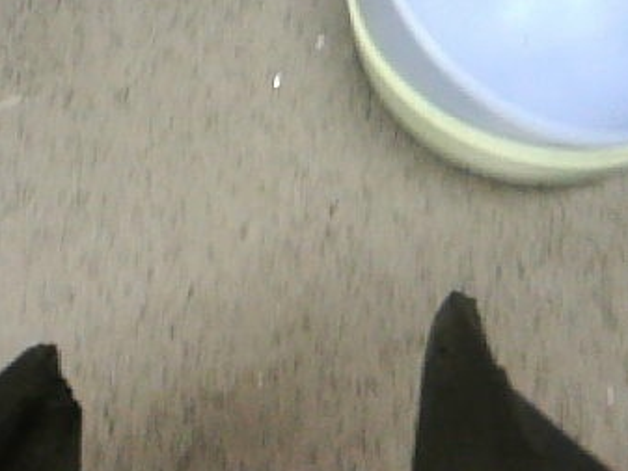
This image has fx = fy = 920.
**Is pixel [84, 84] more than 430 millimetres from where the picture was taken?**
Nope.

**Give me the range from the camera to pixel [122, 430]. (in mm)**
292

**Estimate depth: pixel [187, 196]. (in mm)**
323

